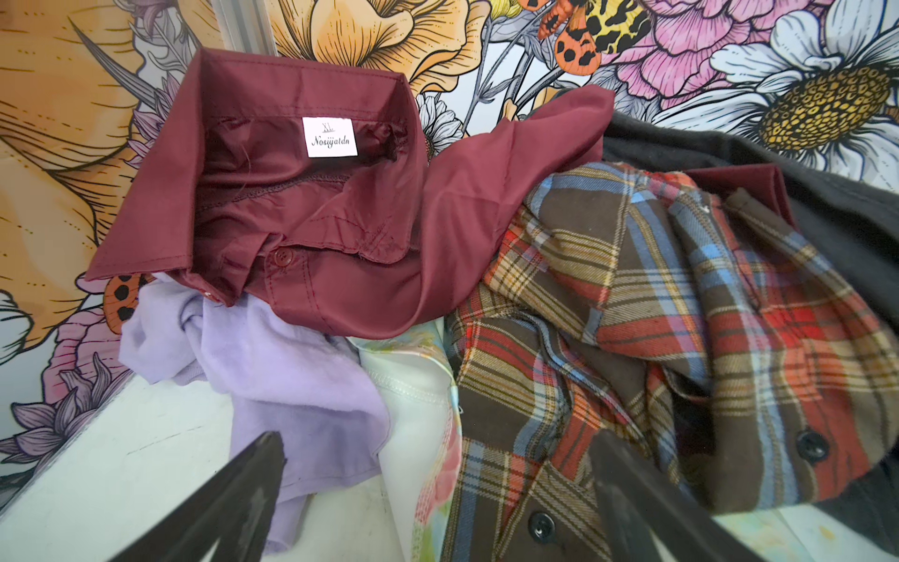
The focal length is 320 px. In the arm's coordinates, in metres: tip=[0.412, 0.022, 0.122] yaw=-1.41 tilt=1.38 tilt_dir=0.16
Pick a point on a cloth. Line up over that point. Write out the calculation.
Cloth: pixel (360, 240)
Where the gripper would land: (433, 530)
Offset right in the image ~ -0.047 m
Offset up in the image ~ 0.129 m
Image right, in the arm's axes = (cos(yaw), sin(yaw)) = (cos(-1.41), sin(-1.41)) = (0.160, -0.987)
Image up, in the arm's axes = (-sin(yaw), cos(yaw)) = (0.987, 0.160)
Move = offset right * image right + offset up * image up = -0.047 * (0.160, -0.987) + 0.129 * (0.987, 0.160) = (0.120, 0.067) m
Goal = tip + move = (0.412, 0.022) + (0.120, 0.067) = (0.532, 0.089) m
Distance to move = sqrt(0.120**2 + 0.067**2) = 0.137 m
Already lined up (within 0.02 m)? 0.137 >= 0.02, so no
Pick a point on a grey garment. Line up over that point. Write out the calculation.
Grey garment: pixel (647, 147)
Where the gripper would land: (433, 530)
Offset right in the image ~ 0.160 m
Offset up in the image ~ 0.196 m
Image right, in the arm's axes = (cos(yaw), sin(yaw)) = (cos(-1.41), sin(-1.41)) = (0.160, -0.987)
Image up, in the arm's axes = (-sin(yaw), cos(yaw)) = (0.987, 0.160)
Move = offset right * image right + offset up * image up = 0.160 * (0.160, -0.987) + 0.196 * (0.987, 0.160) = (0.219, -0.127) m
Goal = tip + move = (0.412, 0.022) + (0.219, -0.127) = (0.631, -0.105) m
Distance to move = sqrt(0.219**2 + (-0.127)**2) = 0.253 m
Already lined up (within 0.02 m)? 0.253 >= 0.02, so no
